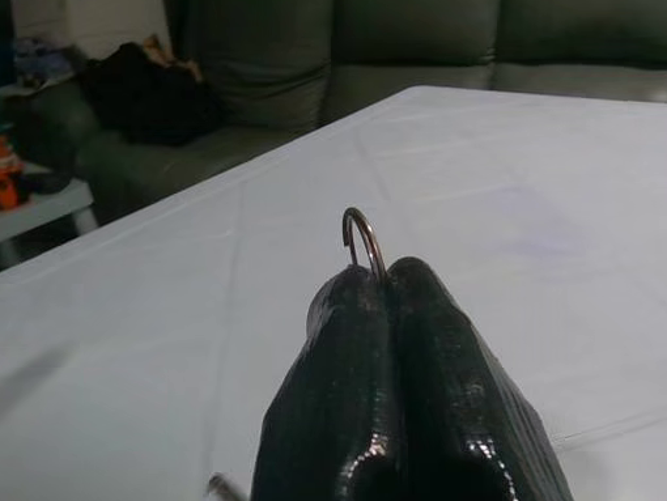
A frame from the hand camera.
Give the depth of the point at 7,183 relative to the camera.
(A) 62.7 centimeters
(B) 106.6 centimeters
B

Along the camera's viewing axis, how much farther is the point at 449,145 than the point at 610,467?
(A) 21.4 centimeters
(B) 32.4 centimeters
B

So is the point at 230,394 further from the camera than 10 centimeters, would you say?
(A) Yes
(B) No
A

